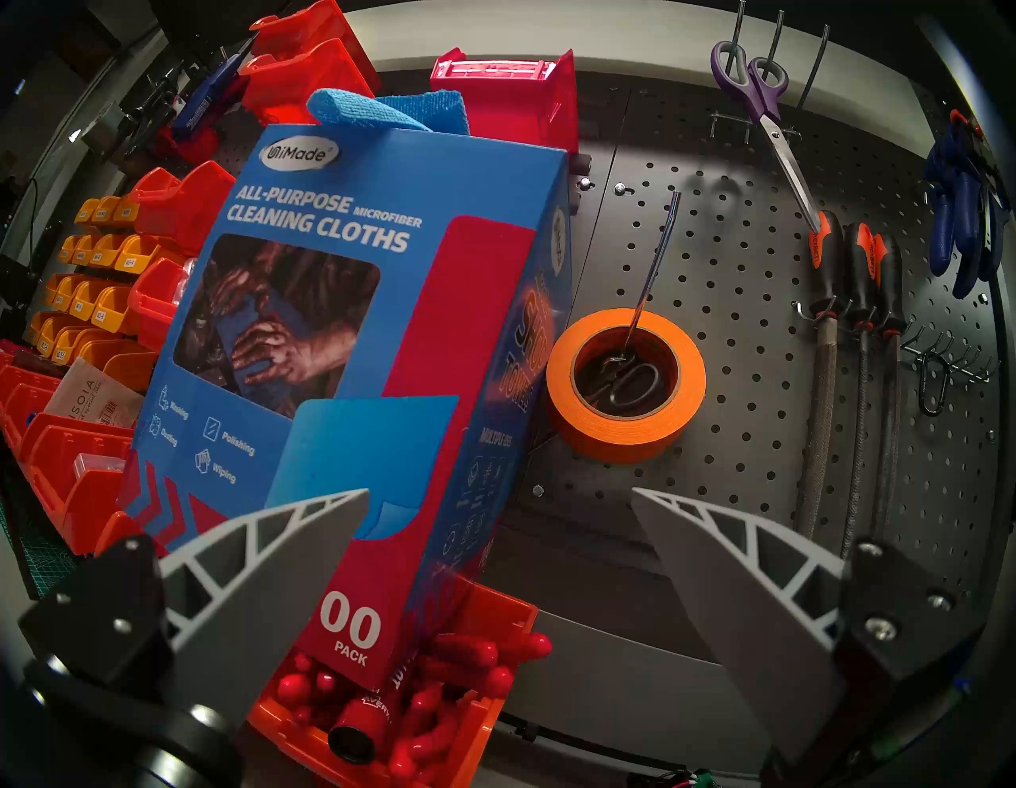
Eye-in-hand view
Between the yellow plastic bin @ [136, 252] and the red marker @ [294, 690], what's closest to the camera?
the red marker

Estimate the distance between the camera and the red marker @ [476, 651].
15.8cm

